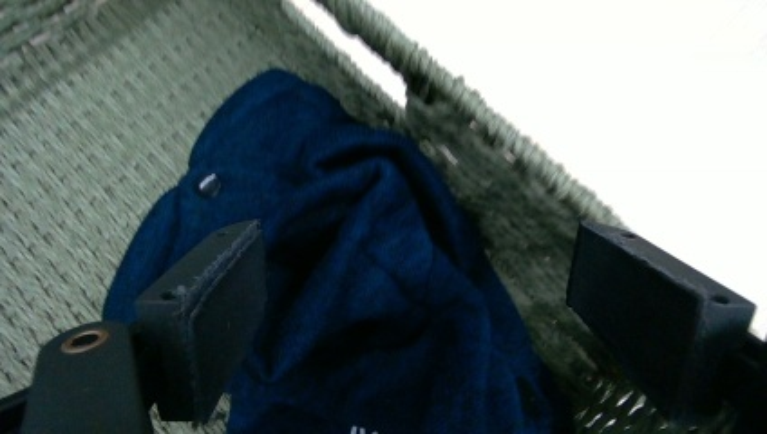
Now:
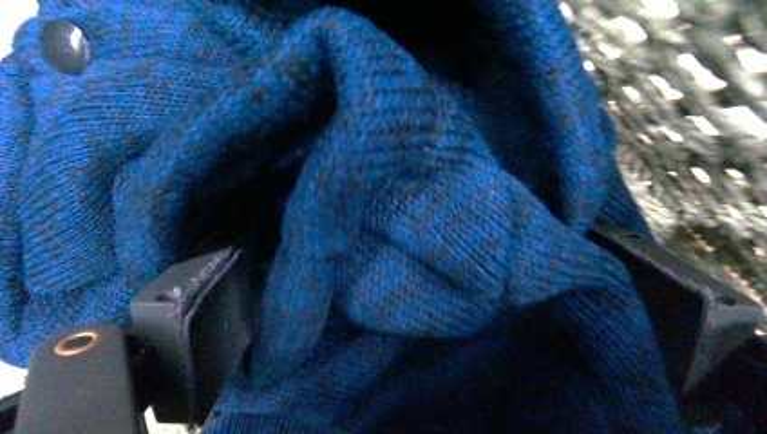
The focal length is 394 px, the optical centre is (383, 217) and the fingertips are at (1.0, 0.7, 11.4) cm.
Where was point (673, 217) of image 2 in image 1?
[529, 300]
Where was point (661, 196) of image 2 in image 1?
[520, 287]
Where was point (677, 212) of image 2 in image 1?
[530, 297]
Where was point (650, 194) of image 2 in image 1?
[514, 286]
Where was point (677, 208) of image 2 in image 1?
[529, 294]
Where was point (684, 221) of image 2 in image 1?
[535, 303]
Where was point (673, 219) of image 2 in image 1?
[529, 301]
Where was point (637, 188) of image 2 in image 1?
[509, 283]
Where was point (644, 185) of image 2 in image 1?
[511, 281]
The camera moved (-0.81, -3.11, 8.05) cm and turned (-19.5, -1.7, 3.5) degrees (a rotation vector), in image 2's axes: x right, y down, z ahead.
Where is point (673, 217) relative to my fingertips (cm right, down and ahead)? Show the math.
Same point in image 1: (529, 300)
Lens distortion: small
Corrected for the turn = (529, 300) rotated by (19.5, 1.7, -3.5) degrees = (542, 155)
Parallax in x = 542 − 673 = -131 px
Pixels from centre = 542 − 383 = 159 px
Depth = (focal length × move right − pixels from centre × move ahead) / parallax = (394 × (-0.81) − 159 × 8.05) / (-131) = (-319.14 − 1279.95) / (-131) = -1599.09 / (-131) = 12.2 cm
Right of the camera = (x − centre x) × depth / focal length = (673 − 383) × 12.2 / 394 = 9.0 cm
Down from the camera = (y − centre y) × depth / focal length = (217 − 217) × 12.2 / 394 = 0.0 cm
From the fingertips = (right, down, depth) − fingertips = (9.0, 0.0, 12.2) − (1.0, 0.7, 11.4) = (8.0, -0.7, 0.8) cm
Is that point where the fingertips would close? no
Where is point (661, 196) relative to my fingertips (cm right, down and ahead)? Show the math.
Same point in image 1: (520, 287)
Lens distortion: small
Corrected for the turn = (520, 287) rotated by (19.5, 1.7, -3.5) degrees = (533, 143)
Parallax in x = 533 − 661 = -128 px
Pixels from centre = 533 − 383 = 150 px
Depth = (focal length × move right − pixels from centre × move ahead) / parallax = (394 × (-0.81) − 150 × 8.05) / (-128) = (-319.14 − 1207.5) / (-128) = -1526.64 / (-128) = 11.9 cm
Right of the camera = (x − centre x) × depth / focal length = (661 − 383) × 11.9 / 394 = 8.4 cm
Down from the camera = (y − centre y) × depth / focal length = (196 − 217) × 11.9 / 394 = -0.6 cm
From the fingertips = (right, down, depth) − fingertips = (8.4, -0.6, 11.9) − (1.0, 0.7, 11.4) = (7.4, -1.3, 0.5) cm
Is that point where the fingertips would close? no
